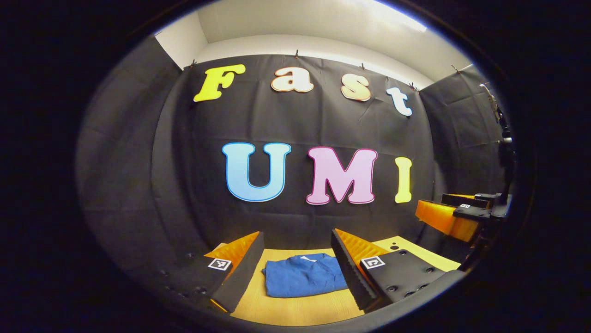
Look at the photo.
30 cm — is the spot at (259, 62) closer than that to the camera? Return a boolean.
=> False
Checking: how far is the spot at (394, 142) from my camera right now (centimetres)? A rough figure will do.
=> 70 cm
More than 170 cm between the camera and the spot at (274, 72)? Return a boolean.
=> False
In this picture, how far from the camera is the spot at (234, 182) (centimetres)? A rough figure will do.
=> 68 cm
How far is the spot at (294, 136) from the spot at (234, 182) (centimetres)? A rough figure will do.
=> 39 cm
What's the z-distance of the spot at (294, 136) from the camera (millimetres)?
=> 690 mm
